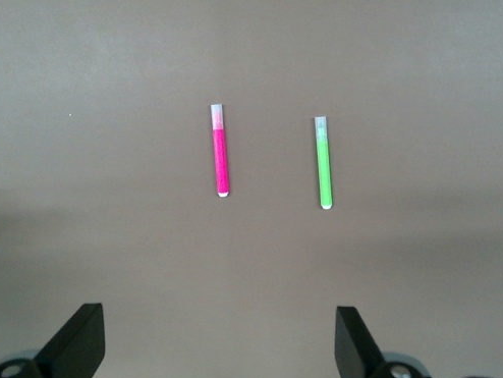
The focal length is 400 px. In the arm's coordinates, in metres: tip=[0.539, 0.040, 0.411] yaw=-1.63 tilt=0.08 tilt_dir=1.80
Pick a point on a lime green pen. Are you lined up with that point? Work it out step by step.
Lime green pen: at (321, 120)
Spot straight below the gripper: (260, 174)
Gap right in the image ≈ 0.086 m
Gap up in the image ≈ 0.077 m
Image right, in the arm's axes = (cos(yaw), sin(yaw)) = (cos(-1.63), sin(-1.63)) = (-0.059, -0.998)
Image up, in the arm's axes = (-sin(yaw), cos(yaw)) = (0.998, -0.059)
Move = gap right · image right + gap up · image up = 0.086 · (-0.059, -0.998) + 0.077 · (0.998, -0.059) = (0.072, -0.090) m
Target = tip + move = (0.539, 0.040) + (0.072, -0.090) = (0.611, -0.050) m
Distance to move = √(0.072² + (-0.090)²) = 0.115 m
Lined up (within 0.02 m)? 0.115 ≥ 0.02, so no
